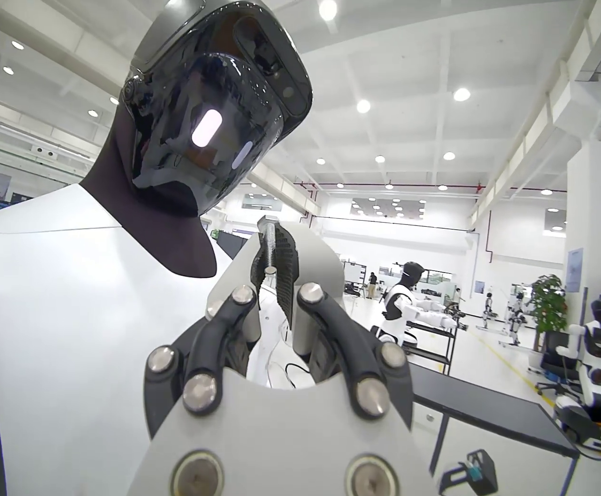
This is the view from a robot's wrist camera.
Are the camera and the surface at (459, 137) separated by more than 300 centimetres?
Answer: Yep
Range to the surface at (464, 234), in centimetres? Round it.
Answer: 683
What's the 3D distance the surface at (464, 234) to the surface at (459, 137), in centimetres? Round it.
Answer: 323
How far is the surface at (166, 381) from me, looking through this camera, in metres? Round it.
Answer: 0.06
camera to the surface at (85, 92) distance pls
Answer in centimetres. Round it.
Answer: 384
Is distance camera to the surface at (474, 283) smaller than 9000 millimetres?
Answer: Yep
